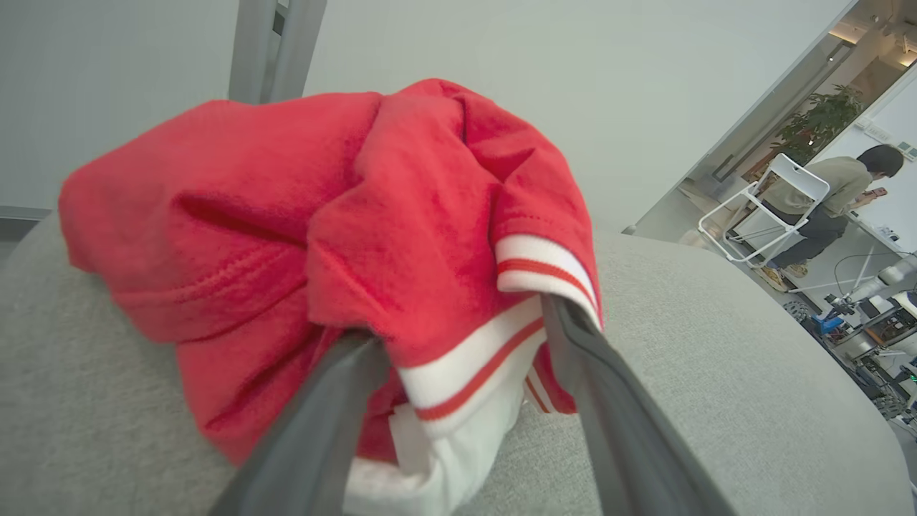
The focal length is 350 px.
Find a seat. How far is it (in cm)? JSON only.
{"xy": [784, 167], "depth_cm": 224.4}
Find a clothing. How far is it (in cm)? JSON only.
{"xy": [842, 170], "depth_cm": 214.6}
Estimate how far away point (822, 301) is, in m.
2.562
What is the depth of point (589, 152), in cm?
74.0
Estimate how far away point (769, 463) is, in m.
0.251
